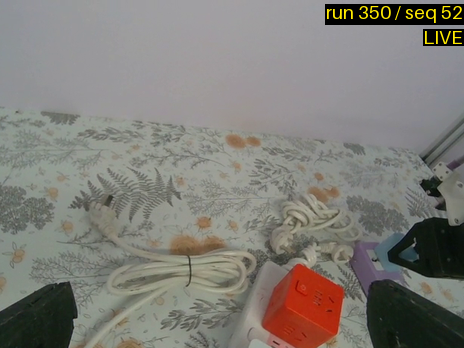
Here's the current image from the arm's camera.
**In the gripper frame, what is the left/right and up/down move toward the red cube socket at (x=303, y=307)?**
right 87 millimeters, down 181 millimeters

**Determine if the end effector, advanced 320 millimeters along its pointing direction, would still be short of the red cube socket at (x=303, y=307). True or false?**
false

